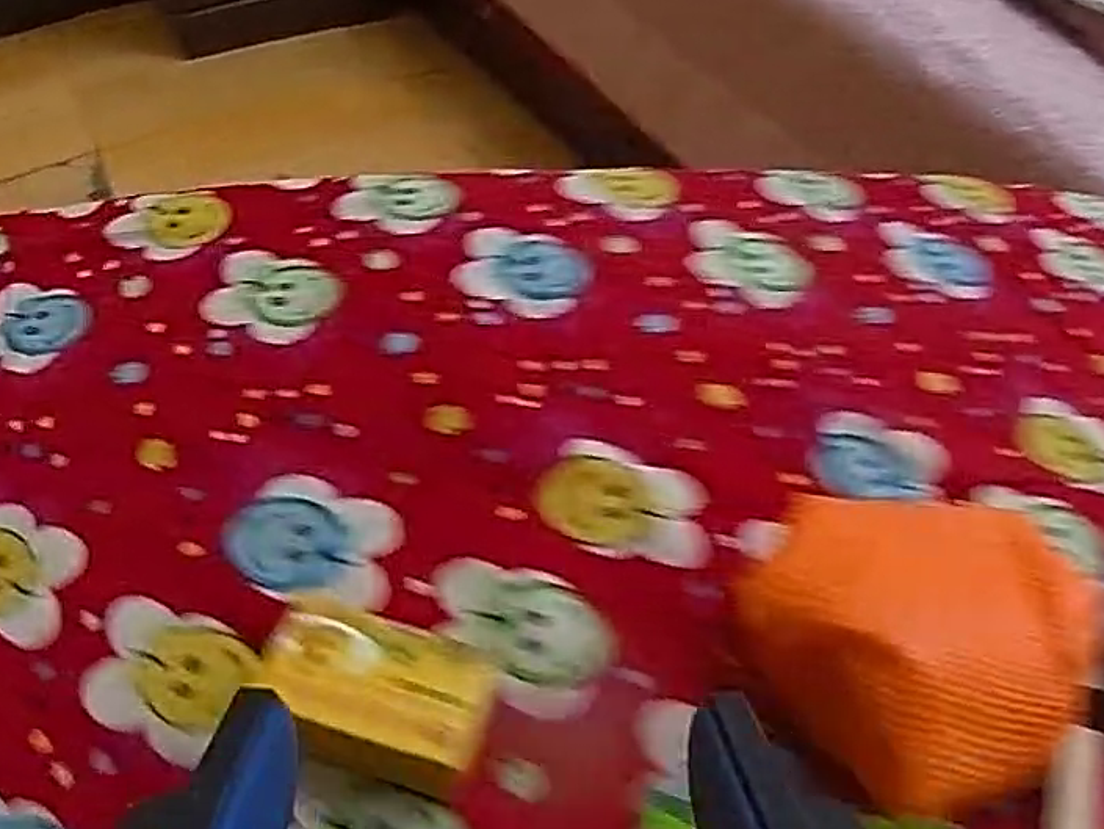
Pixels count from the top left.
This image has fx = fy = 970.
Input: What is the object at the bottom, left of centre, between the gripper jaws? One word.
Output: Box
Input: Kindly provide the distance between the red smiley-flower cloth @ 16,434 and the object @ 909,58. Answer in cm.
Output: Roughly 79.3 cm.
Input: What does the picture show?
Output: A gripper reaches over a red cloth printed with smiling flowers, with a small yellow box and an orange object on it.
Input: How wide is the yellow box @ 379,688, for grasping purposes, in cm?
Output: Roughly 3.0 cm.
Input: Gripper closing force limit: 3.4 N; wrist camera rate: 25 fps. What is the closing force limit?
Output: The closing force limit is 3.4 N.
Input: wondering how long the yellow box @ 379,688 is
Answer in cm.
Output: Roughly 4.6 cm.
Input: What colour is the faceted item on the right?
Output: Bright orange
